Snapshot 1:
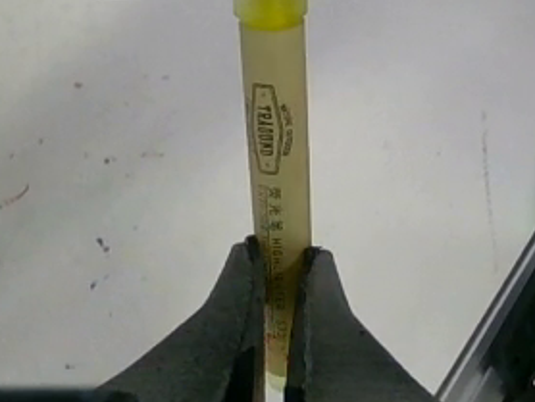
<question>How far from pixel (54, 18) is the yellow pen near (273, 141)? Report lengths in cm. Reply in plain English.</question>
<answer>Around 20.0 centimetres, point to point.</answer>
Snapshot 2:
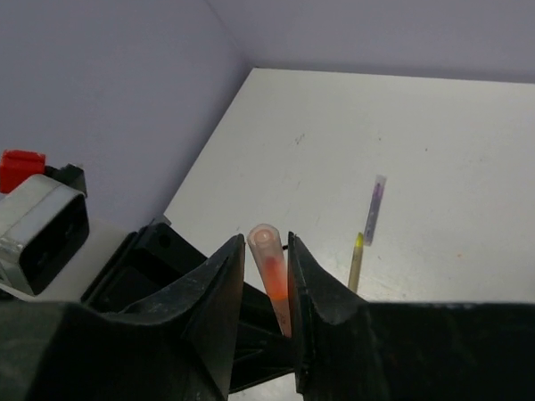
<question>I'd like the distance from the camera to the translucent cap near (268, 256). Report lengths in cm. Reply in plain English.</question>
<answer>Depth: 14.7 centimetres.</answer>
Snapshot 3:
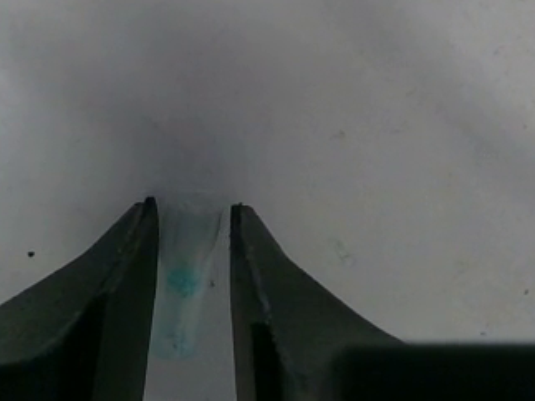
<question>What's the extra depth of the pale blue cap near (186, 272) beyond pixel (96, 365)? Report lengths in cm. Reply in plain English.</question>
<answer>By about 7.1 centimetres.</answer>
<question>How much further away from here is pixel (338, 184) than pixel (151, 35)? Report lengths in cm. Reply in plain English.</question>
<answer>Pixel (338, 184) is farther by 2.7 centimetres.</answer>
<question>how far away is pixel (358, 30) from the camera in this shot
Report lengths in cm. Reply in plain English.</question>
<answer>14.9 centimetres.</answer>
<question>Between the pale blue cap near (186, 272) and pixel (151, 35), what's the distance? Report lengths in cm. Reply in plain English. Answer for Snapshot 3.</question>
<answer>Estimated: 5.8 centimetres.</answer>
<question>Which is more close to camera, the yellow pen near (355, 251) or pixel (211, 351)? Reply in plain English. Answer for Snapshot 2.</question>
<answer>The closer one is pixel (211, 351).</answer>
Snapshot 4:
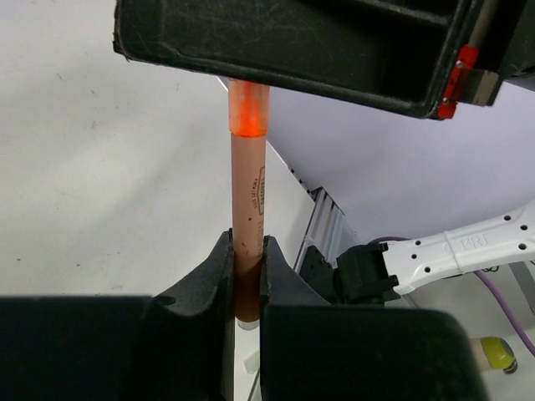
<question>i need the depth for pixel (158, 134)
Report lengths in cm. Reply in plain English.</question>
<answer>Approximately 43.7 centimetres.</answer>
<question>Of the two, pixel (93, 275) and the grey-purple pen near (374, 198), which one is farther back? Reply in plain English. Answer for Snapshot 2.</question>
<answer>The grey-purple pen near (374, 198), by depth.</answer>
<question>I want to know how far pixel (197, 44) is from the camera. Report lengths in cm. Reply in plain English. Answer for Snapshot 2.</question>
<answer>Looks like 79.4 centimetres.</answer>
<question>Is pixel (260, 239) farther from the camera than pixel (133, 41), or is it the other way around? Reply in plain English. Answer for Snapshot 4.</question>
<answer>Pixel (260, 239) is further away.</answer>
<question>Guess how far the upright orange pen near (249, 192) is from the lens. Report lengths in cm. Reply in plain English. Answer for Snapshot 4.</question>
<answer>The camera is 10.2 centimetres from the upright orange pen near (249, 192).</answer>
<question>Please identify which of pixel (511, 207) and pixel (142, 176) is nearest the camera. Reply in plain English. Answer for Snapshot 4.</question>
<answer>Pixel (142, 176), I think.</answer>
